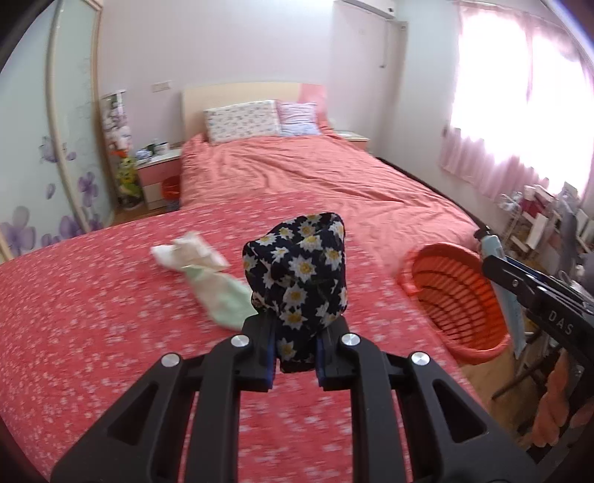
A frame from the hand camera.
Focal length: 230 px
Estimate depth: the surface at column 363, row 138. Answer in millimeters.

2340 mm

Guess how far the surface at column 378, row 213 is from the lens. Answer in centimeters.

97.8 cm

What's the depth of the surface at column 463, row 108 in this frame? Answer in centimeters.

161.9 cm

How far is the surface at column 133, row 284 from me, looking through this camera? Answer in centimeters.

28.7 cm

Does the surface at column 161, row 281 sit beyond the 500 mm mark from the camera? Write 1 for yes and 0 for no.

0

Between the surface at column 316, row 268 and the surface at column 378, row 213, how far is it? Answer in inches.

38.3 in

